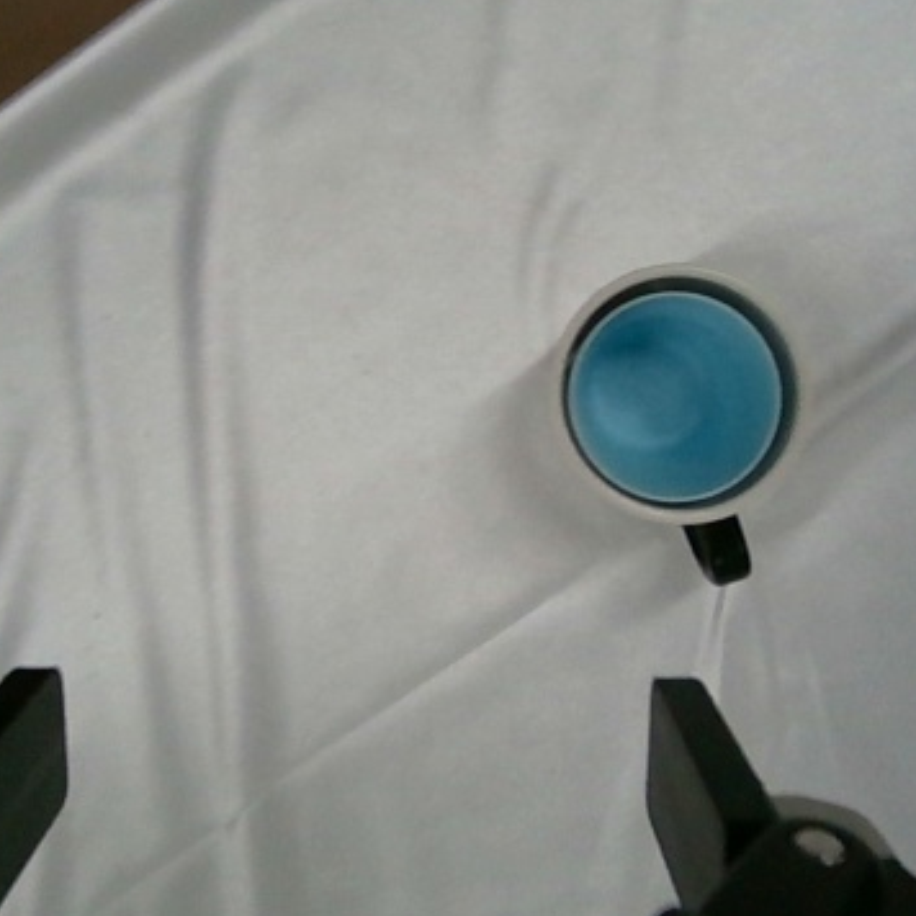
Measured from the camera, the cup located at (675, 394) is 37 centimeters away.
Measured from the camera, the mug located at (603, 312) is 37 centimeters away.
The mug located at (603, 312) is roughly 9 centimeters across.
